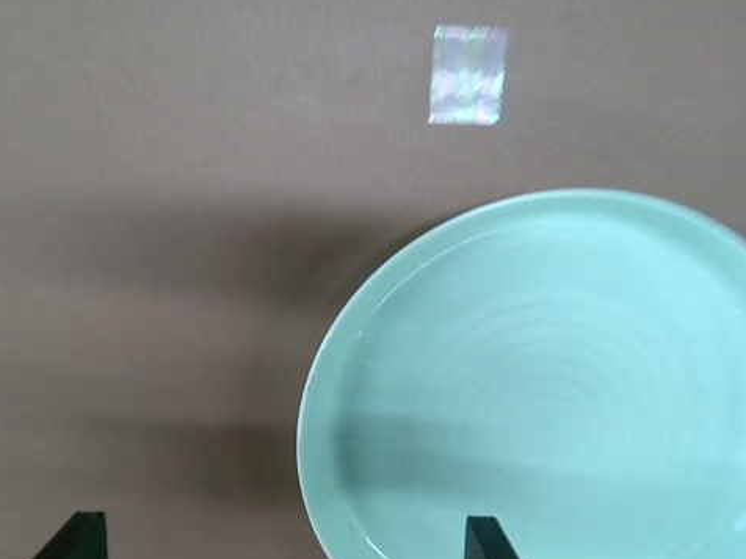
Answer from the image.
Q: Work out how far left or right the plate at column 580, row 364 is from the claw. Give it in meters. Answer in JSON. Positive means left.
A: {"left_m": -0.105}
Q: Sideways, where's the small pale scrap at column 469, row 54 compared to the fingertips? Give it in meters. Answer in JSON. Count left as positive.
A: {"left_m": -0.058}
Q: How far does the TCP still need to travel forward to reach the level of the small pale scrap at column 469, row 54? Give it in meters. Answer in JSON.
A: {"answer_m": 0.052}
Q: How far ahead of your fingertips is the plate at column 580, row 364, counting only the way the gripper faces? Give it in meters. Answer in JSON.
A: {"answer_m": 0.064}
